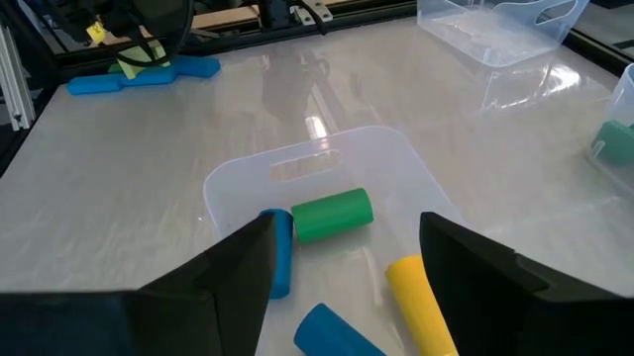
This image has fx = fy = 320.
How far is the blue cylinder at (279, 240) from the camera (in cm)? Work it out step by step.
True size ≈ 6.2 cm
Opposite edges: (276, 209), (285, 295)
Apparent size = √((285 - 276)² + (295 - 209)²) = 86 px
Distance = focal length × true size / apparent size = 320 × 6.2 / 86 = 23.1 cm
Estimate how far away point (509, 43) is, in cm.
39.2
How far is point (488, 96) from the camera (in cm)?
37.2
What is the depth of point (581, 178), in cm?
28.3
